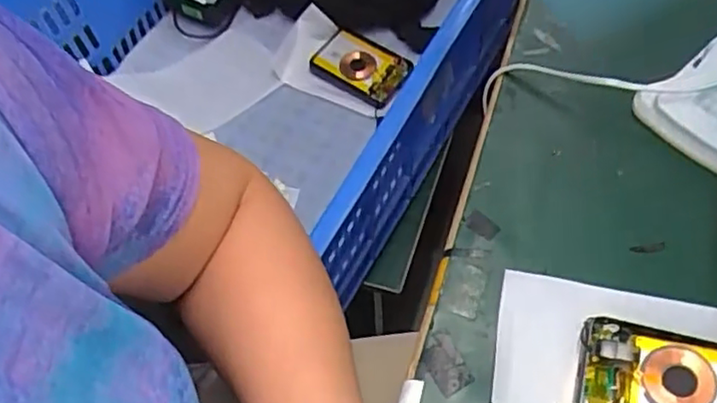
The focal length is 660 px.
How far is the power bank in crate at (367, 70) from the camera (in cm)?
75.2
